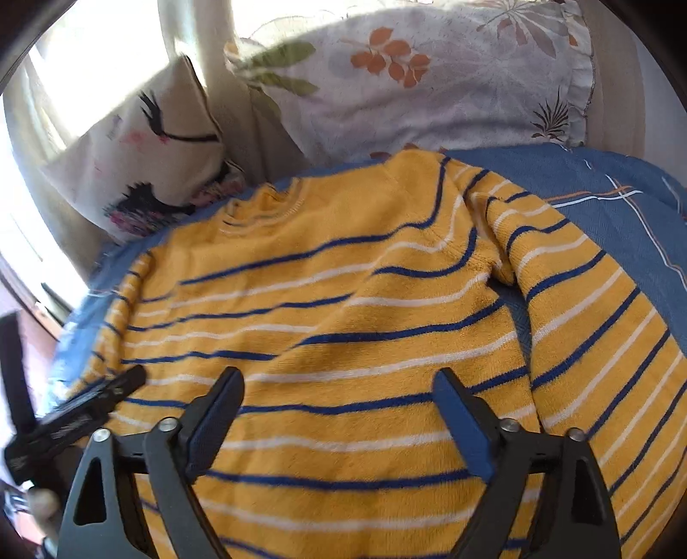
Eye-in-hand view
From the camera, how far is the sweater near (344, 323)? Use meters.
0.151m
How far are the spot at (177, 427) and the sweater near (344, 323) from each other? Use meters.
0.105m
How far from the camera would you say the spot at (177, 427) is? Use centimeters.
6.5cm
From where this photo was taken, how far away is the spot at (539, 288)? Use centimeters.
11.2cm
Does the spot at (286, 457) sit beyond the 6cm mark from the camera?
Yep
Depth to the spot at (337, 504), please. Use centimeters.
9.9cm
